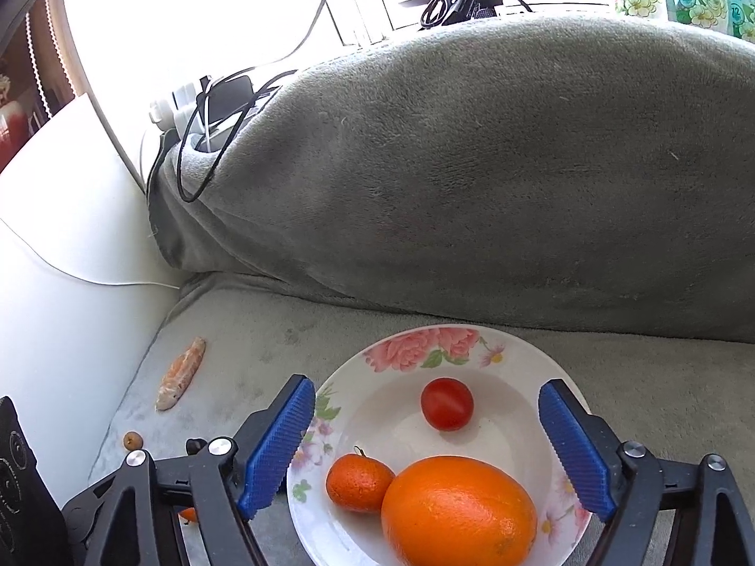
Please work out how wide the tomato is. Report lengths in centimetres. Leave out the unit. Answer: 3.1
depth from camera for the floral plate
Report lengths in centimetres. Leave out the unit. Answer: 17.7
Tell me which of the blanket-covered hump and the tomato sits nearer to the lens. Answer: blanket-covered hump
What's the depth to the mandarin in centimetres? Leave out the unit. Answer: 14.7
The big orange or the grey blanket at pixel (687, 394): which one is nearer the camera? Answer: big orange
